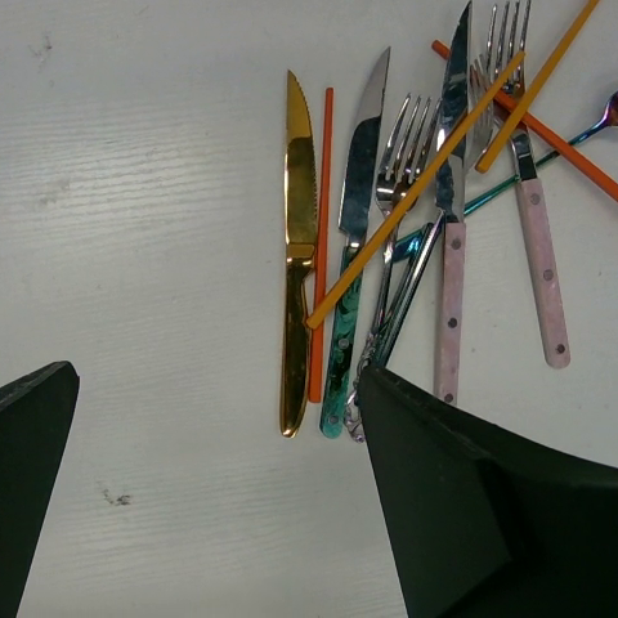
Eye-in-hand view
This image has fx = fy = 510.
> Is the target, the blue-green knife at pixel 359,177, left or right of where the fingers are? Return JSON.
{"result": "right"}
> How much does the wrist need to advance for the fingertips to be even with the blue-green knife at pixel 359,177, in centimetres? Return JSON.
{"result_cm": 17.2}
